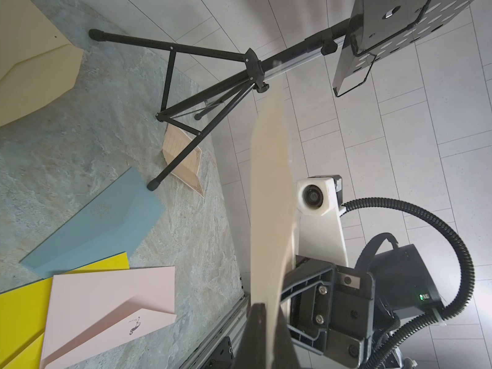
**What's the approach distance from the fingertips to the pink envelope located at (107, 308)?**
6.1 in

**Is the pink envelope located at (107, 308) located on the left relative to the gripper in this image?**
yes

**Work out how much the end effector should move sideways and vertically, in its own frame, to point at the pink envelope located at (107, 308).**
left by 10.1 in; down by 8.4 in

